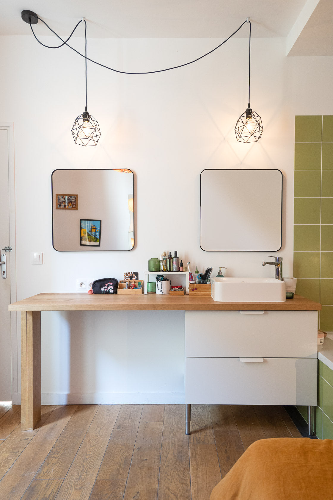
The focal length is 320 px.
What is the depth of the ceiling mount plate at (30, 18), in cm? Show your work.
Opposite edges: (21, 17), (38, 17)
Actual size ≈ 11.3 cm
Size in the image = 38 - 21 = 17 px
Distance = focal length × actual size / size in the image = 320 × 11.3 / 17 = 212.7 cm
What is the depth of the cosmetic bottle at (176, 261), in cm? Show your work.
Opposite edges: (176, 250), (176, 271)
Actual size ≈ 15.5 cm
Size in the image = 271 - 250 = 21 px
Distance = focal length × actual size / size in the image = 320 × 15.5 / 21 = 236.2 cm
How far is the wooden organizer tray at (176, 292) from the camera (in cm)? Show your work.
Opposite edges: (169, 292), (184, 292)
Actual size ≈ 10.8 cm
Size in the image = 184 - 169 = 15 px
Distance = focal length × actual size / size in the image = 320 × 10.8 / 15 = 230.4 cm
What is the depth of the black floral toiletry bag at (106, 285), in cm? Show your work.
Opposite edges: (91, 285), (118, 285)
Actual size ≈ 19.4 cm
Size in the image = 118 - 91 = 27 px
Distance = focal length × actual size / size in the image = 320 × 19.4 / 27 = 229.9 cm
